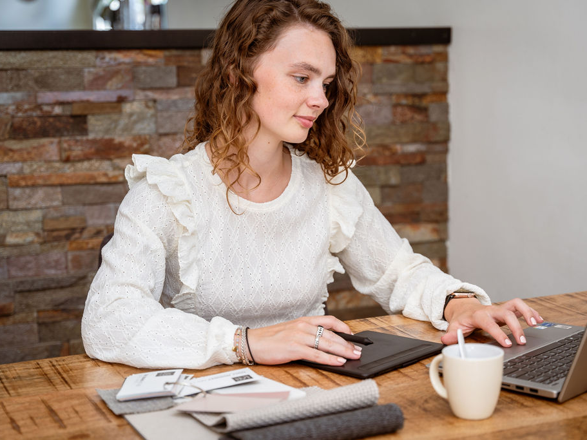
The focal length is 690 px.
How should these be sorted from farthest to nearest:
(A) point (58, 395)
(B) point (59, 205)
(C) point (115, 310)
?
(B) point (59, 205)
(C) point (115, 310)
(A) point (58, 395)

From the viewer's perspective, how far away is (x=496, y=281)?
2.61m

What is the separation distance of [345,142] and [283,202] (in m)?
0.24

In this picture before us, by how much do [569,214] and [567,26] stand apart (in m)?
0.59

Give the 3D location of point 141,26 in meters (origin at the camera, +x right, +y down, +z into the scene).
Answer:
(-1.16, -1.48, 5.33)

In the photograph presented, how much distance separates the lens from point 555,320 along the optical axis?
135cm

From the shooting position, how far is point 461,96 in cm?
277

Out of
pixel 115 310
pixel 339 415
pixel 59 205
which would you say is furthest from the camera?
pixel 59 205

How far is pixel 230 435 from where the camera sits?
0.82m

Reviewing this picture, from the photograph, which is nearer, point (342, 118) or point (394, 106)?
point (342, 118)

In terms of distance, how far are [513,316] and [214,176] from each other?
2.28 feet

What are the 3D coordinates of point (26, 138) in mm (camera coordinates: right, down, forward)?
(-911, -277, 2382)

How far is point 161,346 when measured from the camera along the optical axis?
1159mm

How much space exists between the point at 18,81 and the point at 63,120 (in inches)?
7.4

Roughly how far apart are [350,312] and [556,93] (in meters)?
1.15

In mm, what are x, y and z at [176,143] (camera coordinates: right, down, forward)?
(-424, -279, 2530)

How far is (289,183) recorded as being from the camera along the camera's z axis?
1.64 metres

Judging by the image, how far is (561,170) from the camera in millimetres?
2215

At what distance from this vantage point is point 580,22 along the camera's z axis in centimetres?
208

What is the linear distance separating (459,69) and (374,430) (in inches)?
86.8

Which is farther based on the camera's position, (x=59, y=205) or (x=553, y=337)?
(x=59, y=205)

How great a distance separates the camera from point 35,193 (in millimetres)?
2403

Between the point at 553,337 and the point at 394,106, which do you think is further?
the point at 394,106
